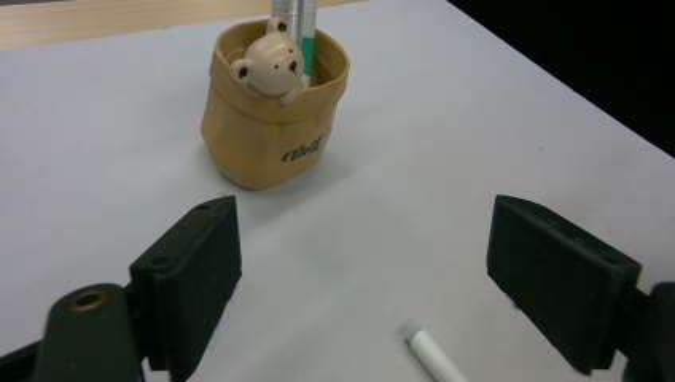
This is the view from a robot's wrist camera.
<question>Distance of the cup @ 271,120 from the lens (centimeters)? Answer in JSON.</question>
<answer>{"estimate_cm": 18.1}</answer>
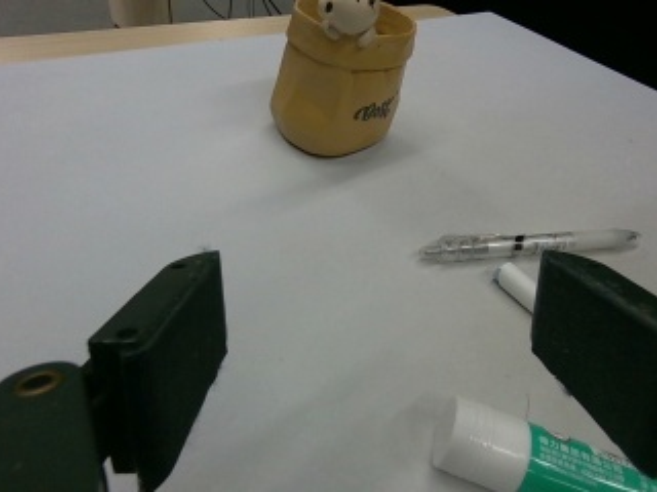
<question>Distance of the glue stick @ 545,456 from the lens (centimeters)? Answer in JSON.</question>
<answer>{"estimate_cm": 14.3}</answer>
